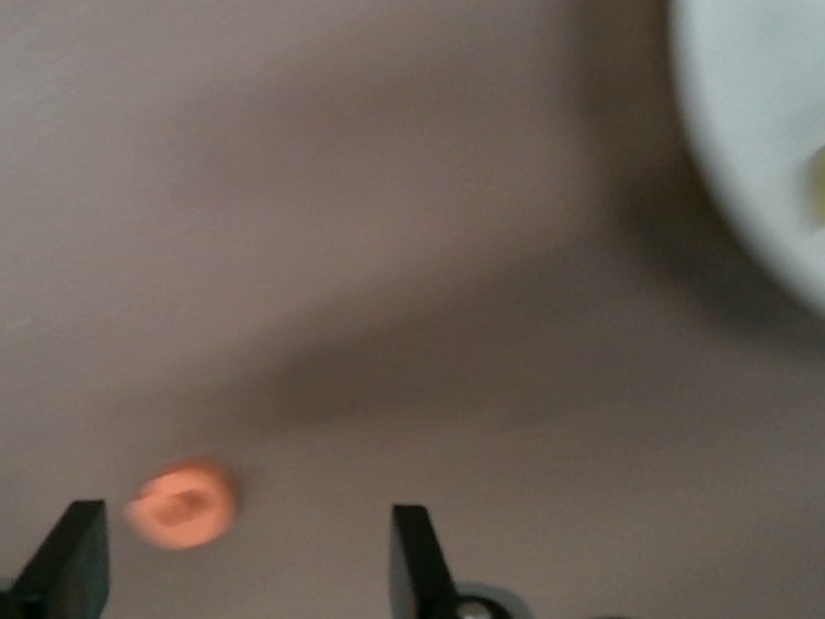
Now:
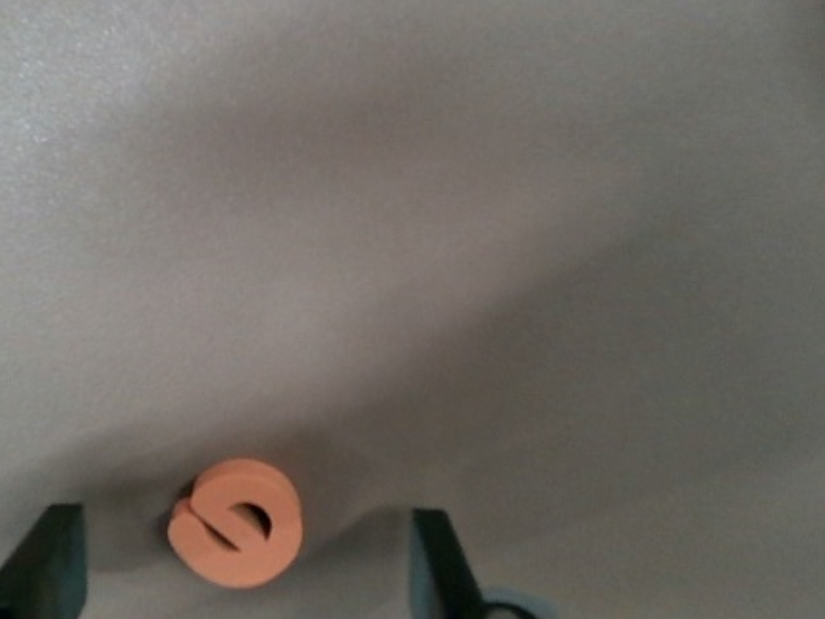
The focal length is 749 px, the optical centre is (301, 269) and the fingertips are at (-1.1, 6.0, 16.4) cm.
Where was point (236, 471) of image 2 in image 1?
[186, 468]
